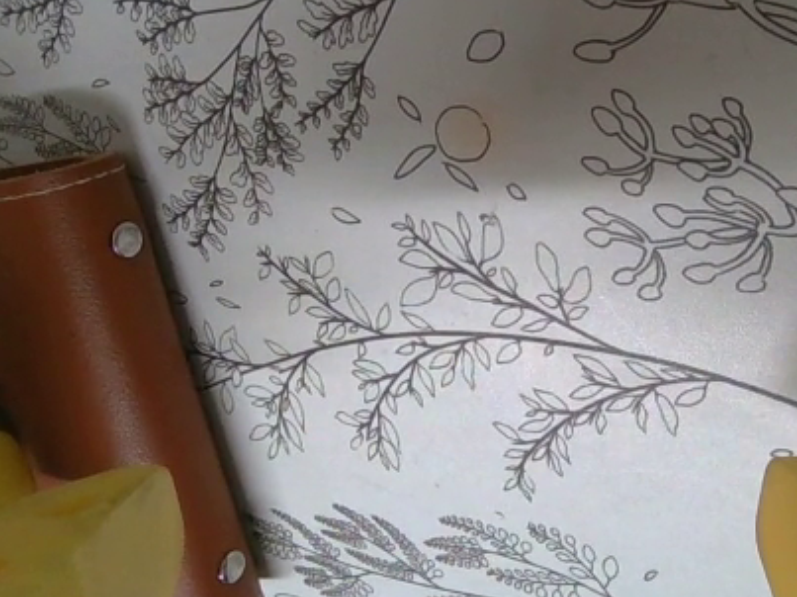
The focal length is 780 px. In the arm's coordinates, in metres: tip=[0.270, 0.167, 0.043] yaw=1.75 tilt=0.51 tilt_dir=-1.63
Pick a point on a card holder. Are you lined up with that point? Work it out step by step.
Card holder: at (26, 263)
Where the gripper would land: (567, 370)
Gap right in the image ≈ -0.094 m
Gap up in the image ≈ 0.011 m
Image right, in the arm's axes = (cos(yaw), sin(yaw)) = (cos(1.75), sin(1.75)) = (-0.178, 0.984)
Image up, in the arm's axes = (-sin(yaw), cos(yaw)) = (-0.984, -0.178)
Move = gap right × image right + gap up × image up = -0.094 × (-0.178, 0.984) + 0.011 × (-0.984, -0.178) = (0.006, -0.094) m
New position = tip + move = (0.270, 0.167) + (0.006, -0.094) = (0.276, 0.073) m
Distance to move = √(0.006² + (-0.094)²) = 0.094 m
Lined up (within 0.02 m)? 0.094 ≥ 0.02, so no
